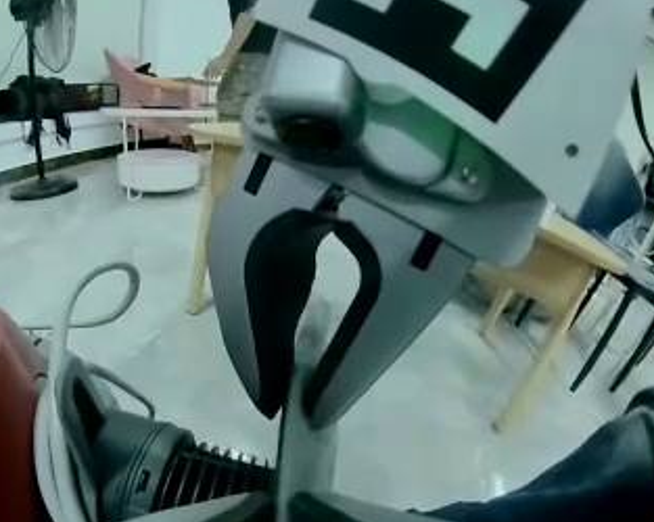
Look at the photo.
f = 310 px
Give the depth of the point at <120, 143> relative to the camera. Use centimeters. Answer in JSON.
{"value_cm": 242.4}
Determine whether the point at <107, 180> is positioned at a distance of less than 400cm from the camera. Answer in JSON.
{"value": true}
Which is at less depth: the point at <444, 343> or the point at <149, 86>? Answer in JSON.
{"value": "point at <444, 343>"}
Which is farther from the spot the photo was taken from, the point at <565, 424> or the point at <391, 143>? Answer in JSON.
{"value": "point at <565, 424>"}
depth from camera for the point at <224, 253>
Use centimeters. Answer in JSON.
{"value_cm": 13.1}
